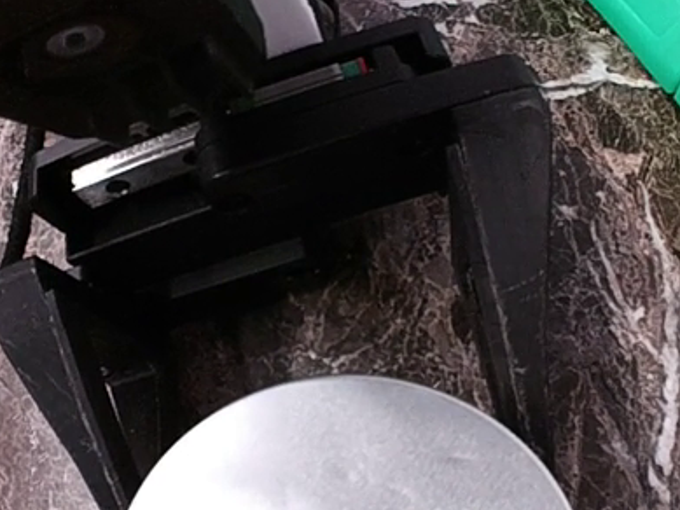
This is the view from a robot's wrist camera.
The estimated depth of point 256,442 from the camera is 97 millimetres.
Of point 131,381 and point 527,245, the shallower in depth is point 527,245.
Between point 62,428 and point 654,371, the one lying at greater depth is point 654,371.
